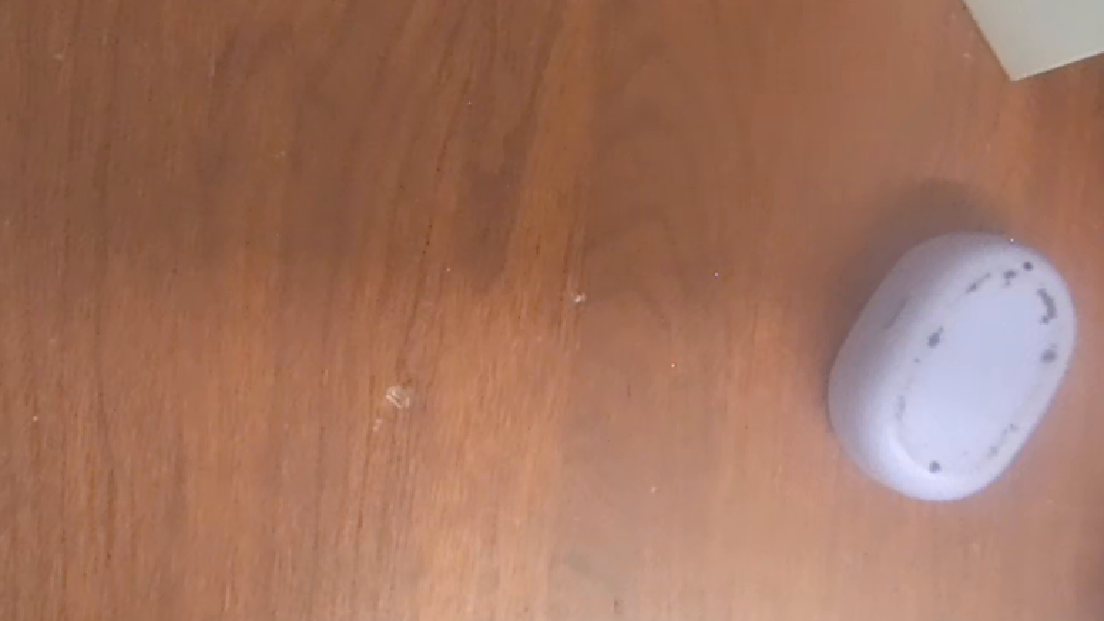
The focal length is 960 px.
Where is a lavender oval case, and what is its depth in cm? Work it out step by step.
Position in the image: (949, 371)
Endpoints: (877, 479), (1027, 249)
Apparent size = √((1027 - 877)² + (479 - 249)²) = 275 px
True size ≈ 5.6 cm
Depth = focal length × true size / apparent size = 960 × 5.6 / 275 = 19.5 cm
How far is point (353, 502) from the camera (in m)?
0.215
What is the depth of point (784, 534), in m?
0.227
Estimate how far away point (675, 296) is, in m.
0.223
